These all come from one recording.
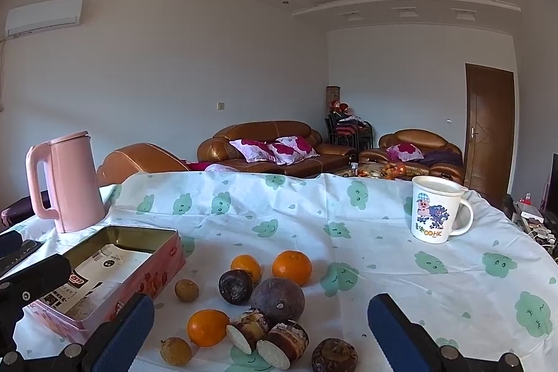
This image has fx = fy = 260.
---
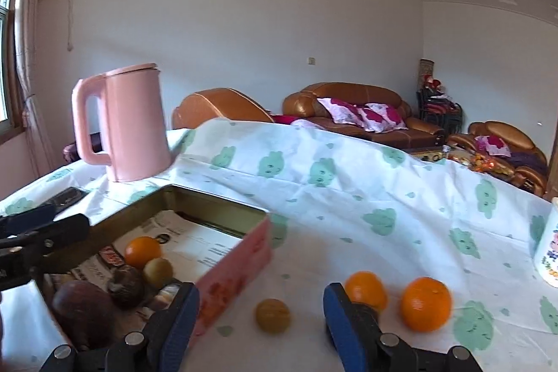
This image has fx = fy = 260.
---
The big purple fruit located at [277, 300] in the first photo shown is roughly 4.9 centimeters across.
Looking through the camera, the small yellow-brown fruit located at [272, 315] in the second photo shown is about 17.5 centimeters away.
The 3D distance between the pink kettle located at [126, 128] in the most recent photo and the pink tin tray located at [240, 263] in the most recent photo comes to 35.8 centimeters.
